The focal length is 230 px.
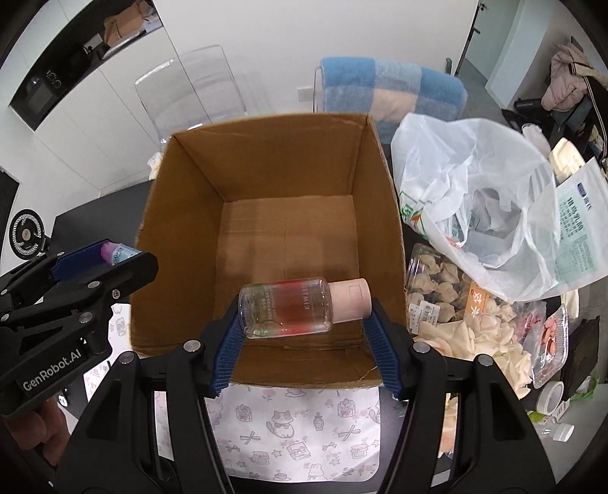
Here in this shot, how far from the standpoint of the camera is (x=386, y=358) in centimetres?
7.7

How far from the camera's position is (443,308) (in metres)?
0.346

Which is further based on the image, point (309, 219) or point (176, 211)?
point (309, 219)

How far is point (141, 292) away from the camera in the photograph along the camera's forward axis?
0.686ft

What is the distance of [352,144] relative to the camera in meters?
0.302

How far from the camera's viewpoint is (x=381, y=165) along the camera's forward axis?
9.18 inches

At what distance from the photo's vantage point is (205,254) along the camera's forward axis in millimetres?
379

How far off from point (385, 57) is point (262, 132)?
1.066 m

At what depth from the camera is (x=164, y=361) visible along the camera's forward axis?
67 mm

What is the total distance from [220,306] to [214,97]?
42.83 inches

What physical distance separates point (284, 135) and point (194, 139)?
0.418 feet

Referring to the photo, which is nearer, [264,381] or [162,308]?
[264,381]

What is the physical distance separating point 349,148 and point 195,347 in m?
0.312

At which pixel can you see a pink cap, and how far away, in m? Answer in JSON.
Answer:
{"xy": [351, 301], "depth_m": 0.101}

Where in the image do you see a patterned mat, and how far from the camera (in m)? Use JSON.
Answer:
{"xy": [304, 429], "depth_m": 0.319}

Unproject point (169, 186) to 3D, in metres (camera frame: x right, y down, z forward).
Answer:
(-0.181, -0.072, 0.270)

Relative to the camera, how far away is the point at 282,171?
1.212ft

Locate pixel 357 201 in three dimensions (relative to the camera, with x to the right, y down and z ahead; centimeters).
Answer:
(8.9, -6.6, 38.5)

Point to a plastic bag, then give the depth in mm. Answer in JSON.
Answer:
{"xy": [474, 182], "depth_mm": 363}

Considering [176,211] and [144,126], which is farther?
[144,126]
